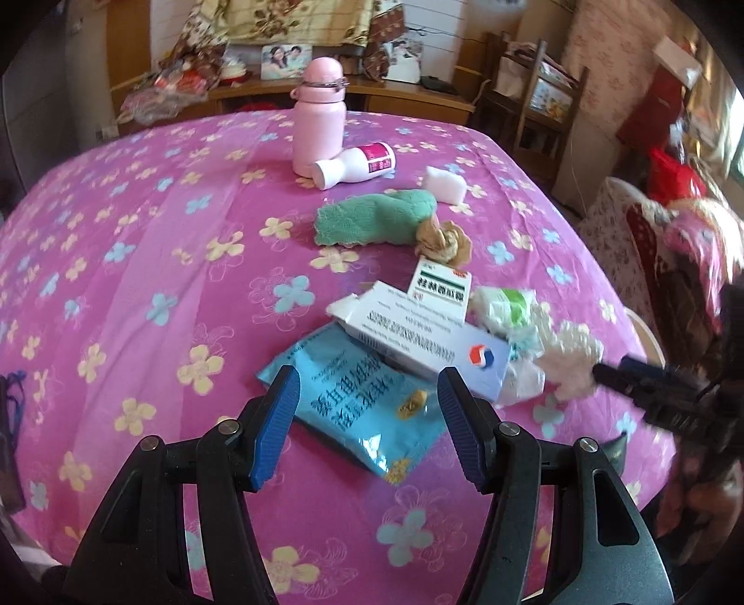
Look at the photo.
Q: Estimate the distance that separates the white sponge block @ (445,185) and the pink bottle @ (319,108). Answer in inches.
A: 7.6 in.
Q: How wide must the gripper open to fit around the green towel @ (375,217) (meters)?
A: 0.050 m.
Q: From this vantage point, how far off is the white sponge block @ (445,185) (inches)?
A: 13.8 in.
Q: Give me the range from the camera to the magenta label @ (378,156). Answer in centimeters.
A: 34.4 cm.
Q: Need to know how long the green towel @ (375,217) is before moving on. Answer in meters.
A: 0.111 m.
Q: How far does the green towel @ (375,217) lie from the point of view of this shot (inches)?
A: 10.6 in.
